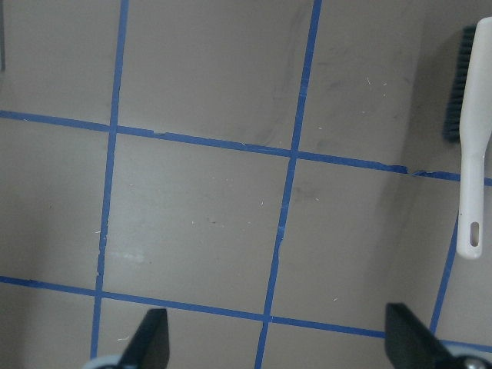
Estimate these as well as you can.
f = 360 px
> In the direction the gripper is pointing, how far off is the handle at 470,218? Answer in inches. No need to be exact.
Depth-wise, along the approach, the handle at 470,218 lies in front of the fingers by 10 in.
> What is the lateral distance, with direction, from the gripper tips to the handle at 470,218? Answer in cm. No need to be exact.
For the fingers to line up with the handle at 470,218, the hand should shift 24 cm right.
